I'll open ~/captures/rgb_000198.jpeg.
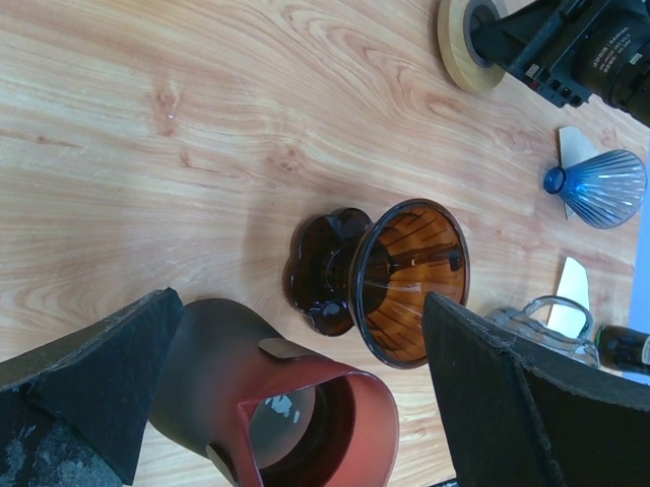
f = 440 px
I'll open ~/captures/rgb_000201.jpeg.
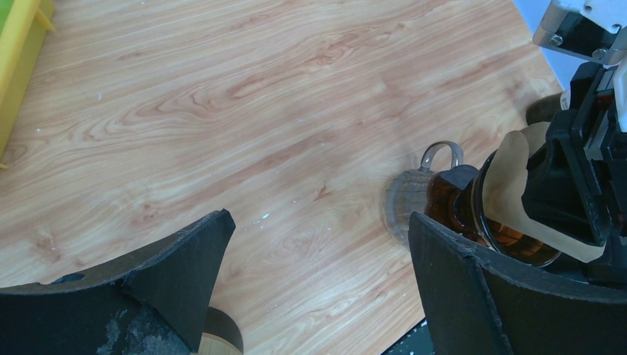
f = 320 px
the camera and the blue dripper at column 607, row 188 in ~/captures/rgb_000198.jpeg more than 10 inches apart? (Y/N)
Y

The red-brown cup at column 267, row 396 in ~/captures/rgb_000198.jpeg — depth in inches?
6.5 inches

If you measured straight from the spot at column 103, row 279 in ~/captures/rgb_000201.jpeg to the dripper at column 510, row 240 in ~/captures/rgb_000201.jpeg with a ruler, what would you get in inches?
11.1 inches

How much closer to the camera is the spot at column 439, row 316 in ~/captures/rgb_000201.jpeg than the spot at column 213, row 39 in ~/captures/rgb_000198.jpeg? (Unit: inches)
6.1 inches

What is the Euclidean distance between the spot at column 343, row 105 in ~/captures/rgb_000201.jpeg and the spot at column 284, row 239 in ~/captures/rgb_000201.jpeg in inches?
7.6 inches

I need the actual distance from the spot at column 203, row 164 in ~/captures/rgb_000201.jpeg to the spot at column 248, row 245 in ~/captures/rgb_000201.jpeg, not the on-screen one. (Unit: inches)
4.1 inches

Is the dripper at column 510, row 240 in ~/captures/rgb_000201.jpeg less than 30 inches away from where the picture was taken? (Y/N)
Y

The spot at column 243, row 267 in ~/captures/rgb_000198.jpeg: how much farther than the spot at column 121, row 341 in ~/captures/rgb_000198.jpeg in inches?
7.3 inches

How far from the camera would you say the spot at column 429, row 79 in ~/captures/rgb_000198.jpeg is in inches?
15.6 inches

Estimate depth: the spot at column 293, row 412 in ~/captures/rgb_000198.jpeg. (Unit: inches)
9.2 inches

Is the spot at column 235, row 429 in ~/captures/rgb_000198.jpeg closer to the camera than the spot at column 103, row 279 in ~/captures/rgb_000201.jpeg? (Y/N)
N

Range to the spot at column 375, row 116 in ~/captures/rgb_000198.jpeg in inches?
14.0 inches

